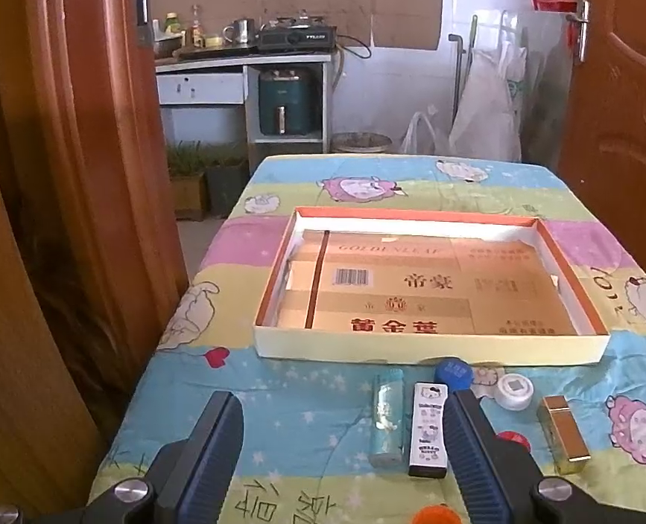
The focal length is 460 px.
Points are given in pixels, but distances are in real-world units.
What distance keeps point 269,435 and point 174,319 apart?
16.2 cm

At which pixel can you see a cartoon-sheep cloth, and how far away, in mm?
[276, 432], 303 mm

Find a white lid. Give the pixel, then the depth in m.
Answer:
(515, 391), 0.312 m

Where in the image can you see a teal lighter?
(387, 426)

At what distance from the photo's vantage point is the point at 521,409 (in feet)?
1.018

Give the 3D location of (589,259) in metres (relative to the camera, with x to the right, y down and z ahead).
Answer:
(0.332, -0.006, 0.502)

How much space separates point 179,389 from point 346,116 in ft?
6.725

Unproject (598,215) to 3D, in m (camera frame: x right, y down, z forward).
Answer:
(0.684, -0.123, 0.990)

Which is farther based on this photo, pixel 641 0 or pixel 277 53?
pixel 277 53

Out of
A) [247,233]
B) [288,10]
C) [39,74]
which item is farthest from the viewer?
[288,10]

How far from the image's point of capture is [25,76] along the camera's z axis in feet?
0.776

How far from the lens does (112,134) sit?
31.7cm

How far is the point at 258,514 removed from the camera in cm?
24.7

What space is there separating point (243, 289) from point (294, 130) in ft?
5.220

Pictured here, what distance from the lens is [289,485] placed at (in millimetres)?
266

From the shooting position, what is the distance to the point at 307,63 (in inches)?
70.98

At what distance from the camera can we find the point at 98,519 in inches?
2.55

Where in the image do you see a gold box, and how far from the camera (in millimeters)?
[564, 434], 267 millimeters

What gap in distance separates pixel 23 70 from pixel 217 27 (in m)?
2.161

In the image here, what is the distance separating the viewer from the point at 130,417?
1.019 feet

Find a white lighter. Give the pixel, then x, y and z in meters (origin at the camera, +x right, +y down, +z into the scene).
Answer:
(428, 430), at (0.072, 0.115, 0.291)

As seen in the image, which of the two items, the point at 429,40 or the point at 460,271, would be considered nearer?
the point at 460,271

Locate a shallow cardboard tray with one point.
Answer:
(428, 350)
